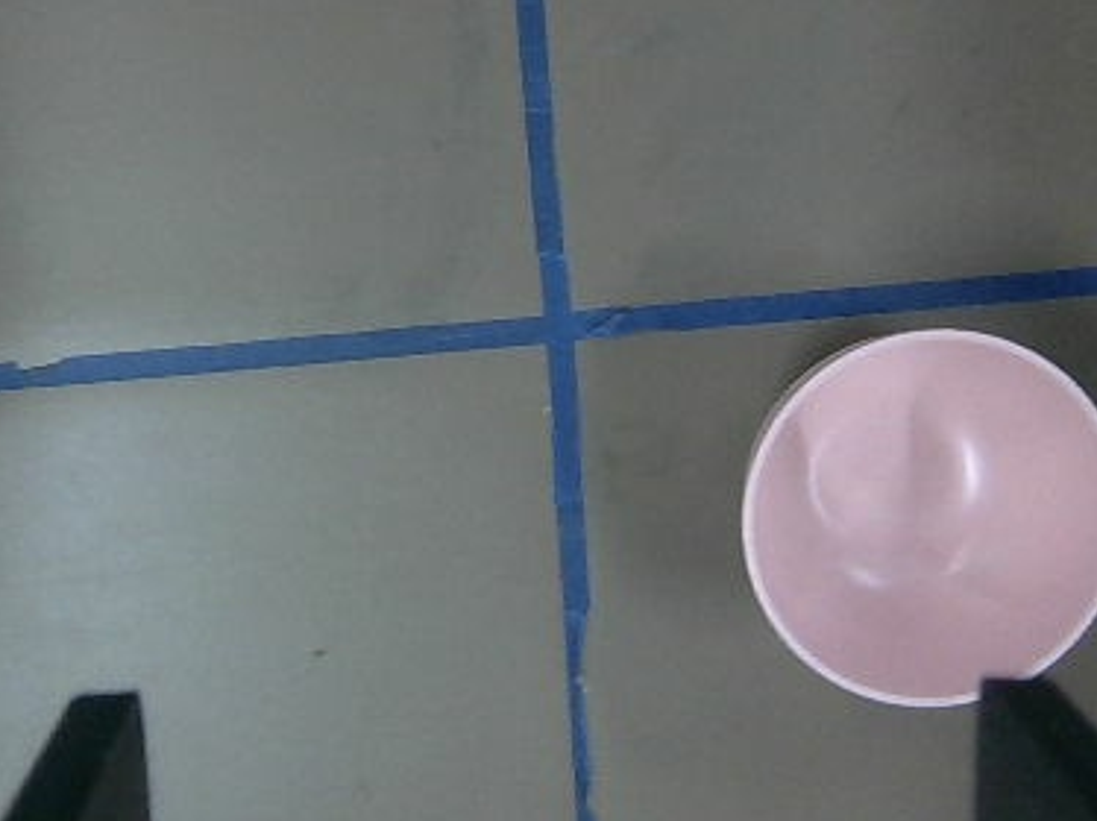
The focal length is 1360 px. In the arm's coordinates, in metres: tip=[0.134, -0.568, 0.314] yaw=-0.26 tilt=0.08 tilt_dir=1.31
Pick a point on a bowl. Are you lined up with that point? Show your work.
Bowl: pixel (937, 502)
Going straight down, the gripper lands at: (495, 374)
Gap right in the picture ≈ 0.154 m
Gap up in the picture ≈ -0.048 m
Picture right, in the arm's axes = (cos(yaw), sin(yaw)) = (cos(-0.26), sin(-0.26)) = (0.966, -0.257)
Picture up, in the arm's axes = (-sin(yaw), cos(yaw)) = (0.257, 0.966)
Move = gap right × picture right + gap up × picture up = 0.154 × (0.966, -0.257) + (-0.048) × (0.257, 0.966) = (0.136, -0.086) m
New position = tip + move = (0.134, -0.568) + (0.136, -0.086) = (0.270, -0.654) m
Length of the move = √(0.136² + (-0.086)²) = 0.161 m
Lined up (within 0.02 m)? 0.161 ≥ 0.02, so no
